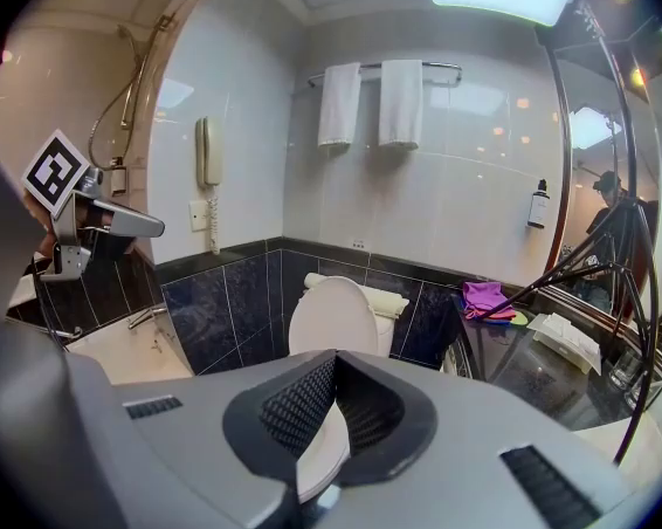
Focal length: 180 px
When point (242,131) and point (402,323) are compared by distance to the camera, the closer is point (242,131).
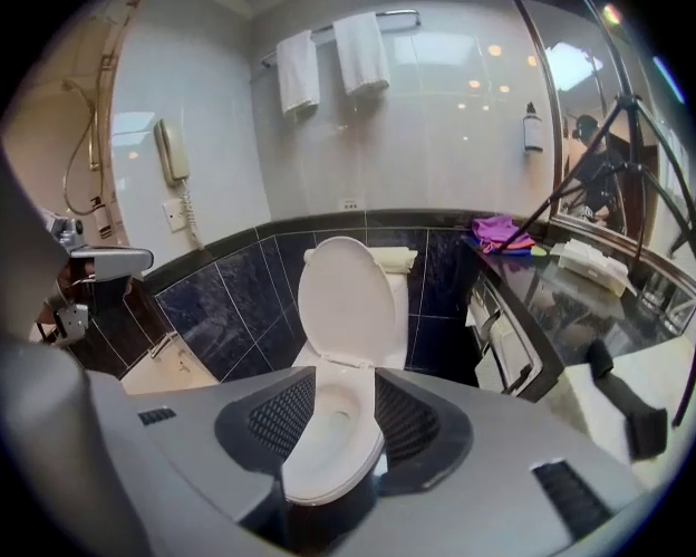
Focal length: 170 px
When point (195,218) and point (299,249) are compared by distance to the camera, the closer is point (195,218).
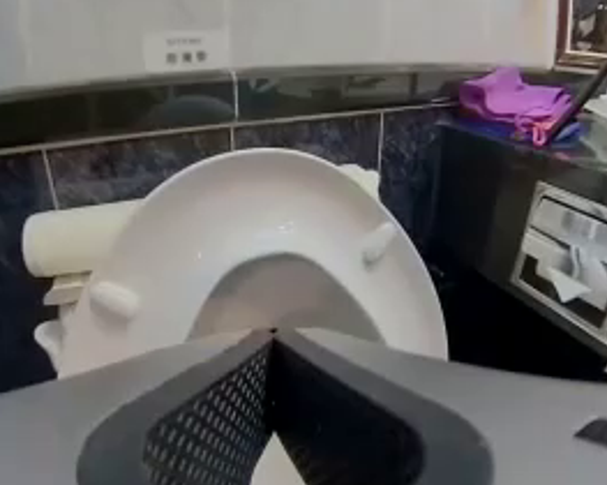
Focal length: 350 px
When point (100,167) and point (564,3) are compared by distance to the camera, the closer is point (100,167).
